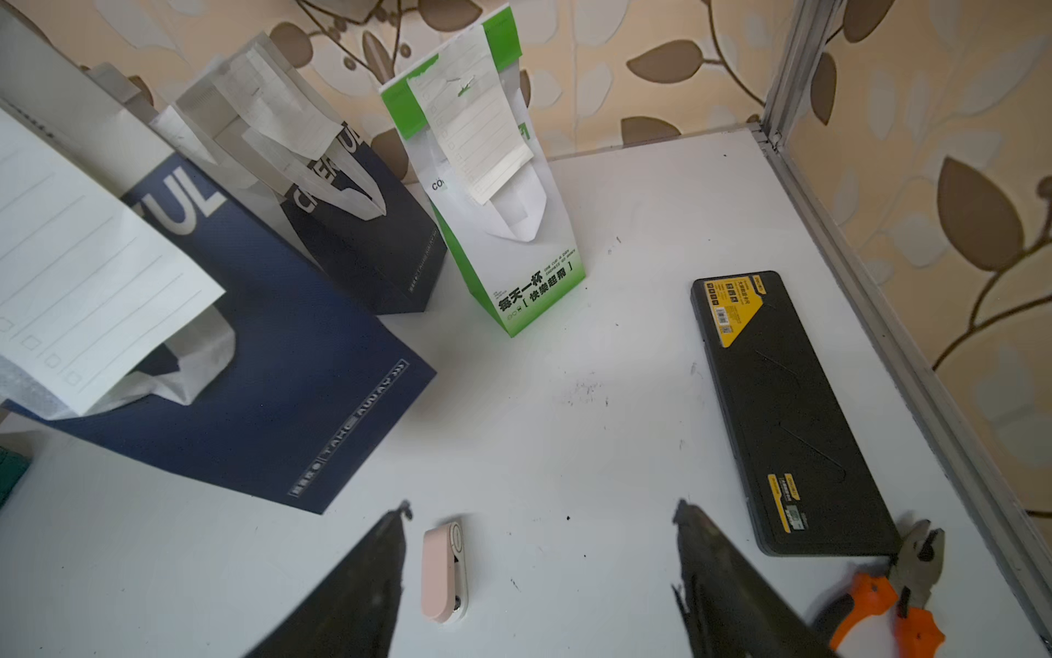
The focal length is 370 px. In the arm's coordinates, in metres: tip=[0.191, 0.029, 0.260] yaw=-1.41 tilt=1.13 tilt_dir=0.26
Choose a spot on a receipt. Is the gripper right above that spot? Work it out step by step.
Receipt: at (458, 92)
Going straight down, the gripper lands at: (598, 595)
Offset right in the image ≈ -0.064 m
Offset up in the image ≈ 0.284 m
Image right, in the arm's axes = (cos(yaw), sin(yaw)) = (cos(-1.41), sin(-1.41)) = (0.160, -0.987)
Image up, in the arm's axes = (-sin(yaw), cos(yaw)) = (0.987, 0.160)
Move = offset right × image right + offset up × image up = -0.064 × (0.160, -0.987) + 0.284 × (0.987, 0.160) = (0.270, 0.109) m
New position = tip + move = (0.191, 0.029) + (0.270, 0.109) = (0.461, 0.138) m
Distance to move = √(0.270² + 0.109²) = 0.291 m
Lined up (within 0.02 m)? 0.291 ≥ 0.02, so no
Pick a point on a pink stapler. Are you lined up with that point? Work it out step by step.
Pink stapler: at (444, 581)
Going straight down, the gripper lands at: (598, 595)
Offset right in the image ≈ -0.119 m
Offset up in the image ≈ 0.007 m
Image right, in the arm's axes = (cos(yaw), sin(yaw)) = (cos(-1.41), sin(-1.41)) = (0.160, -0.987)
Image up, in the arm's axes = (-sin(yaw), cos(yaw)) = (0.987, 0.160)
Move = offset right × image right + offset up × image up = -0.119 × (0.160, -0.987) + 0.007 × (0.987, 0.160) = (-0.012, 0.119) m
New position = tip + move = (0.191, 0.029) + (-0.012, 0.119) = (0.179, 0.148) m
Distance to move = √((-0.012)² + 0.119²) = 0.120 m
Lined up (within 0.02 m)? 0.120 ≥ 0.02, so no
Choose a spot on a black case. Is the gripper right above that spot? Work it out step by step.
Black case: at (798, 455)
Going straight down, the gripper lands at: (598, 595)
Offset right in the image ≈ 0.171 m
Offset up in the image ≈ 0.087 m
Image right, in the arm's axes = (cos(yaw), sin(yaw)) = (cos(-1.41), sin(-1.41)) = (0.160, -0.987)
Image up, in the arm's axes = (-sin(yaw), cos(yaw)) = (0.987, 0.160)
Move = offset right × image right + offset up × image up = 0.171 × (0.160, -0.987) + 0.087 × (0.987, 0.160) = (0.113, -0.155) m
New position = tip + move = (0.191, 0.029) + (0.113, -0.155) = (0.304, -0.126) m
Distance to move = √(0.113² + (-0.155)²) = 0.192 m
Lined up (within 0.02 m)? 0.192 ≥ 0.02, so no
